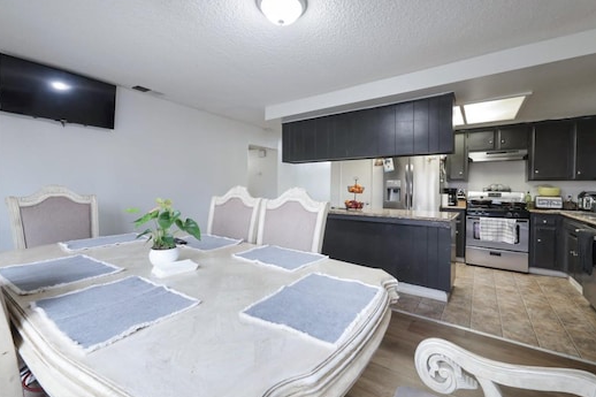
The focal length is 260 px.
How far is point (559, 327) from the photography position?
221cm

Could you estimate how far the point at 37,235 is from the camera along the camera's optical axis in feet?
6.04

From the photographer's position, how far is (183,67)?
8.21ft

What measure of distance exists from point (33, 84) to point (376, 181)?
403 centimetres

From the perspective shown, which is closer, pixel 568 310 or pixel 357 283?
pixel 357 283

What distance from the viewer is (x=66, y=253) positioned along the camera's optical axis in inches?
58.4

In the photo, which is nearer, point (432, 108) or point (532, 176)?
point (432, 108)

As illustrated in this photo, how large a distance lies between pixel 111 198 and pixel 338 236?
8.98ft

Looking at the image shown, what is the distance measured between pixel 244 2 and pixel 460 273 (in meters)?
3.94

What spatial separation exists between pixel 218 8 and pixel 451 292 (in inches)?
133

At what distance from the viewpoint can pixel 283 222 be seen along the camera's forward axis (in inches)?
73.7

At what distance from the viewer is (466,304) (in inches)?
104

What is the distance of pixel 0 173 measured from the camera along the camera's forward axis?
2336 mm

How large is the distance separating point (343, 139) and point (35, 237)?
3.04 m

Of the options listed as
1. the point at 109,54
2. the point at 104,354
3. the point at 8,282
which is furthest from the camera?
the point at 109,54

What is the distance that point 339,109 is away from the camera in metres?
3.31

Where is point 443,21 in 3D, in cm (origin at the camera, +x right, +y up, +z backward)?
(100, 122, -176)

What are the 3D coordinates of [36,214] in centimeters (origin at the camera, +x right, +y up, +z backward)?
(-183, -11, -185)

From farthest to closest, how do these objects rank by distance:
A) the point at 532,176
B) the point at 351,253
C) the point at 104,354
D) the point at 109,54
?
the point at 532,176 > the point at 351,253 > the point at 109,54 > the point at 104,354

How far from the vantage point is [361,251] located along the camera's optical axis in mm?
3200

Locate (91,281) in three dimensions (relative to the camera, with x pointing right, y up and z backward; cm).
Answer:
(-83, -33, -108)

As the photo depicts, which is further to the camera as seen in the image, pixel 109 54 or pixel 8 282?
pixel 109 54

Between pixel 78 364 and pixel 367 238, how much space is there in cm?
288
